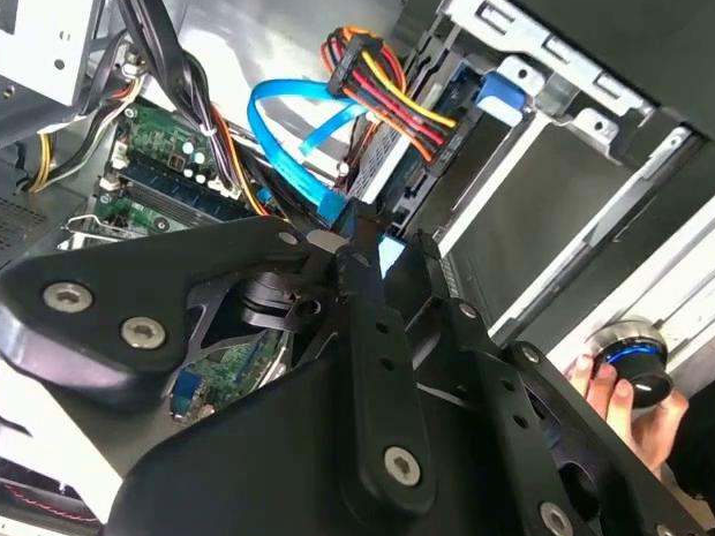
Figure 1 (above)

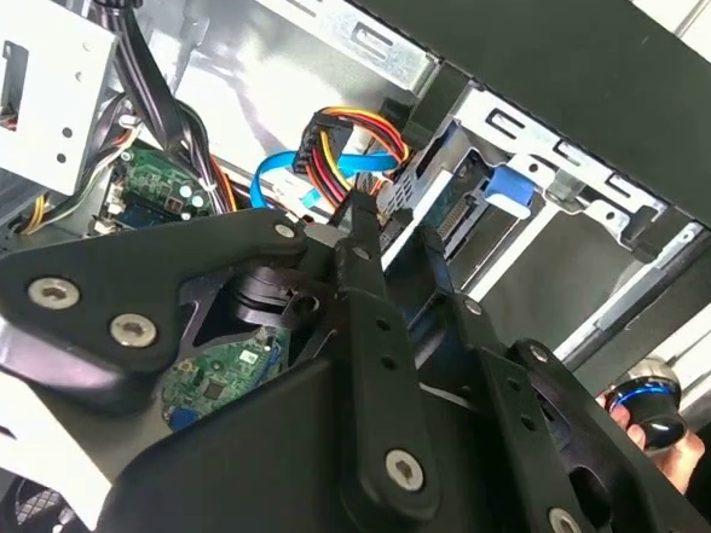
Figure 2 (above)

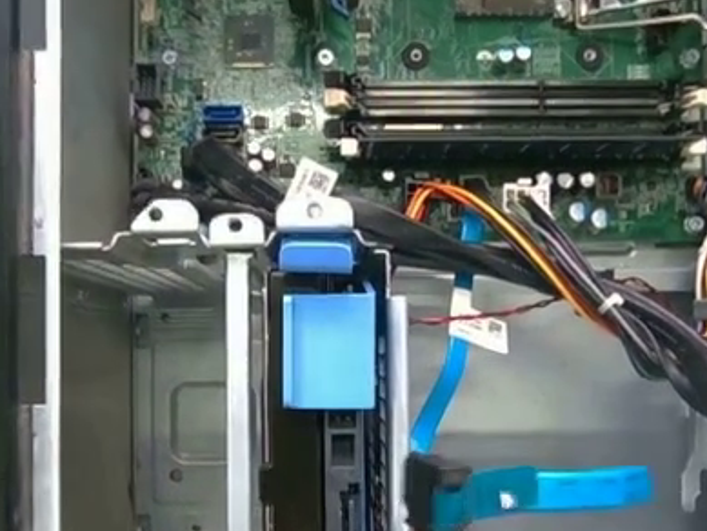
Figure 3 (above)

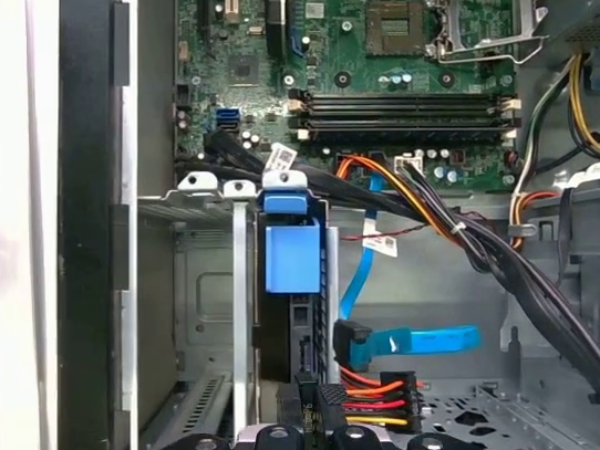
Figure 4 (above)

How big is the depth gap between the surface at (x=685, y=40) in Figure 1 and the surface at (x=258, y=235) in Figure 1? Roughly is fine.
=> About 3 cm.
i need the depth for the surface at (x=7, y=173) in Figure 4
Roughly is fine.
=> About 33 cm.
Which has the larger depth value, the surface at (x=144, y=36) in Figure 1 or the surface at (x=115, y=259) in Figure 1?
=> The surface at (x=144, y=36) in Figure 1.
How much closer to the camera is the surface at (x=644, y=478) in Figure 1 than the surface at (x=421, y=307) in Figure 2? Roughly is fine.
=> 4 cm.
